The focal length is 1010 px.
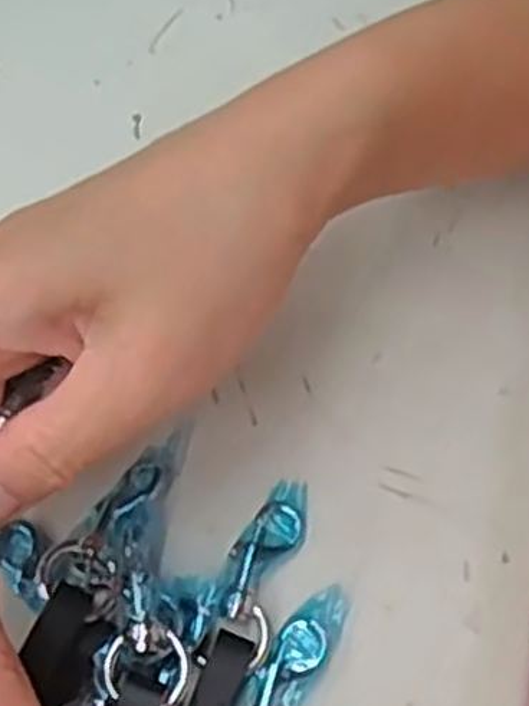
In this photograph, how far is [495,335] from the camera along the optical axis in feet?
1.039

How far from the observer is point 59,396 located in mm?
229

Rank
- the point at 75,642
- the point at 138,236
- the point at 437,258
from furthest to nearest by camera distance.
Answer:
the point at 437,258 > the point at 75,642 > the point at 138,236

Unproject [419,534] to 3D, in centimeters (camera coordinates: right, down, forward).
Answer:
(4.5, 5.3, 29.5)

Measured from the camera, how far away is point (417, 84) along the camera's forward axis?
254 mm

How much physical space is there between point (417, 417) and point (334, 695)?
8.4 centimetres

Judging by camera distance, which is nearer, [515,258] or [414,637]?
[414,637]

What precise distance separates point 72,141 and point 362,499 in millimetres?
151

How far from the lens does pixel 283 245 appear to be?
9.34 inches

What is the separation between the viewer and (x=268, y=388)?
30.6 centimetres

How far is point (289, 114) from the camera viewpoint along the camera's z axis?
0.241 metres

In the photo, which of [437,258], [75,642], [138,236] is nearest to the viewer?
[138,236]

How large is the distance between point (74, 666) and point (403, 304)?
146 millimetres

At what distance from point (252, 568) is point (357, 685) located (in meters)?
0.043

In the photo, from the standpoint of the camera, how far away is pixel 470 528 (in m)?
0.295

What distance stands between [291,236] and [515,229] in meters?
0.118

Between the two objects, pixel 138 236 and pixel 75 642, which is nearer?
pixel 138 236

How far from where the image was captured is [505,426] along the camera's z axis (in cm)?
30.4

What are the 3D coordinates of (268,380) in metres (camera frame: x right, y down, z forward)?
(0.001, 0.008, 0.307)

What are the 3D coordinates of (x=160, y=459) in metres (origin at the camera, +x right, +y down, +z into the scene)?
(-0.030, 0.031, 0.294)

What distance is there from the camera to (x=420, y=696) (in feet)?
0.920

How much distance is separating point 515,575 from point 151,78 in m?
0.199
